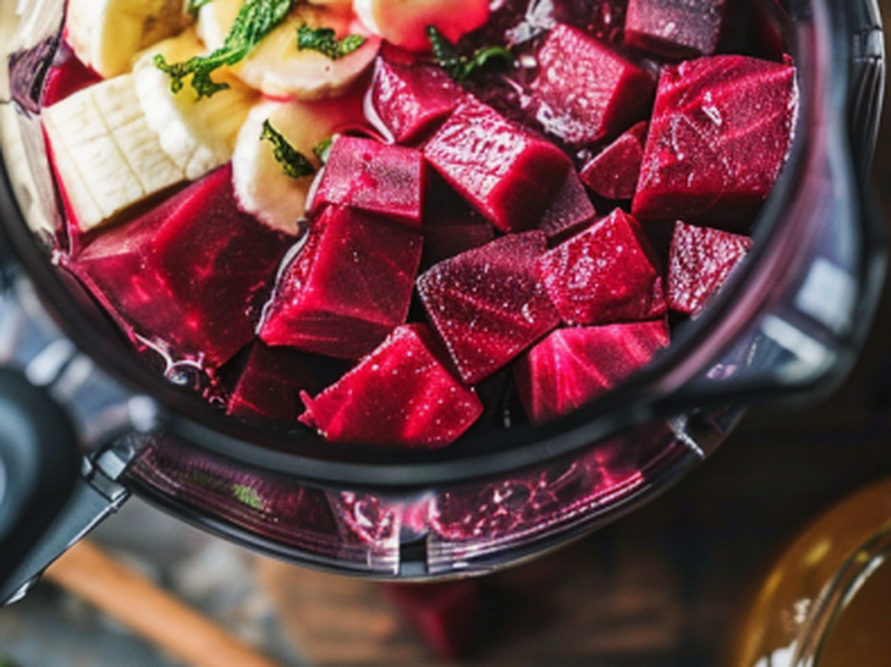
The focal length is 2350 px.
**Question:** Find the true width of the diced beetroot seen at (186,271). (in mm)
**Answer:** 31 mm

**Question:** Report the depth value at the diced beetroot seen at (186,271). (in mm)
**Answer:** 367 mm

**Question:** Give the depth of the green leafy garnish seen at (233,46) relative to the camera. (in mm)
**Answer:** 377 mm

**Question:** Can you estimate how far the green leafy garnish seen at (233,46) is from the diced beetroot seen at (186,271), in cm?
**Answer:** 3.7 cm

